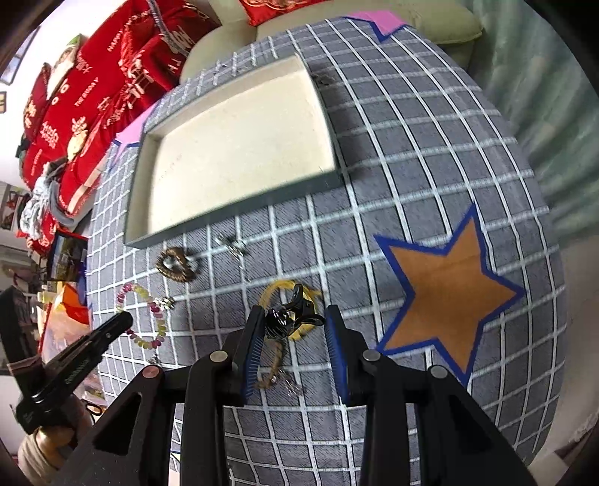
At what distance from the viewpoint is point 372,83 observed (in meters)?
0.211

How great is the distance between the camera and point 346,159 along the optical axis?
20.6 centimetres

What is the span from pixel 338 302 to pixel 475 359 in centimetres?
14.1

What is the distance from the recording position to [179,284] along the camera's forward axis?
9.89 inches

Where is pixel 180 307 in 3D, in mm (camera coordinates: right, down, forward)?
(-134, 62, 245)

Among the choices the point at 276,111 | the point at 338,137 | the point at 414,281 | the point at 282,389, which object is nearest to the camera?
the point at 414,281

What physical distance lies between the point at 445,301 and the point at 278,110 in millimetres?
272

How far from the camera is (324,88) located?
23.0cm

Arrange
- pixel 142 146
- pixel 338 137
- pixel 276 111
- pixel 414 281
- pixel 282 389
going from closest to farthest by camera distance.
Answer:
pixel 414 281 < pixel 282 389 < pixel 338 137 < pixel 276 111 < pixel 142 146

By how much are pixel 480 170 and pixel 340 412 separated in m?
0.267

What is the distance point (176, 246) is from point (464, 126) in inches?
14.51

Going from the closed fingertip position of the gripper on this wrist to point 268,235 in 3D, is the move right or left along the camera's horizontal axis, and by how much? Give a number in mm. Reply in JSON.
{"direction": "left", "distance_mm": 25}

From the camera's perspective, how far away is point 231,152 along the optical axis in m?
0.251

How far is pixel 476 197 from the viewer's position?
160 mm

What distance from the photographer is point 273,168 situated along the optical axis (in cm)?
22.8

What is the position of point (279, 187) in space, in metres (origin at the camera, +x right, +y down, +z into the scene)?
(-0.012, -0.057, 0.188)

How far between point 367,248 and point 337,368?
0.426ft

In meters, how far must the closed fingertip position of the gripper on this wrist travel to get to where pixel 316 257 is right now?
0.083

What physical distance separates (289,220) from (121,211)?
341 millimetres

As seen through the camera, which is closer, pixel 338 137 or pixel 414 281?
pixel 414 281

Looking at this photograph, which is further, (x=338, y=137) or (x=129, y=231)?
(x=129, y=231)

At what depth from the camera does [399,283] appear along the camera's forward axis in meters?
0.175

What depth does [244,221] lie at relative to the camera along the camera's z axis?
23.3 centimetres

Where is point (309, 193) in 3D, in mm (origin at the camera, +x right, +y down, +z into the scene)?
(15, -58, 207)

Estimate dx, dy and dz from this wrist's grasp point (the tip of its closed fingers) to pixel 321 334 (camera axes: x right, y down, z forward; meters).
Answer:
(0.023, 0.031, 0.060)

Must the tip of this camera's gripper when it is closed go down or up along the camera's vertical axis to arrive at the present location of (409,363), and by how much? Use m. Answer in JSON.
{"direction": "down", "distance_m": 0.053}

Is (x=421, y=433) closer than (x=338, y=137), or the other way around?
(x=421, y=433)
